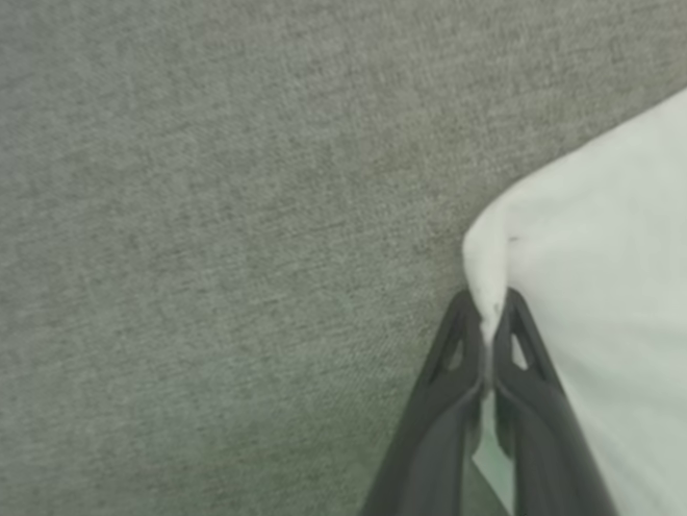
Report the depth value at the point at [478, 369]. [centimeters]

8 cm

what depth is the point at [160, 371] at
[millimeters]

113 mm

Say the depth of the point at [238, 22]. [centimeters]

11 cm

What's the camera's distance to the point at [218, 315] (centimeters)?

11 cm

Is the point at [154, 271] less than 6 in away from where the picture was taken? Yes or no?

yes

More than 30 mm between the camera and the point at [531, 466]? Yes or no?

yes

